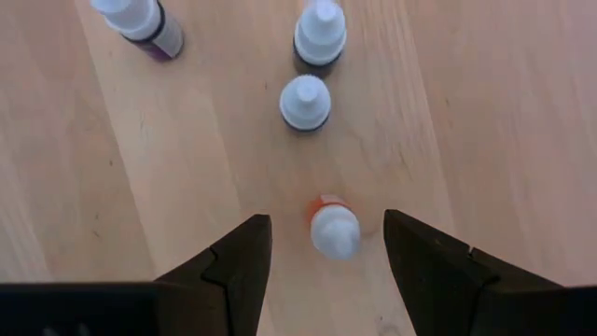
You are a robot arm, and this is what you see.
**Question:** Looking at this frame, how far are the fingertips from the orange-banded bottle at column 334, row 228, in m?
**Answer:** 0.016

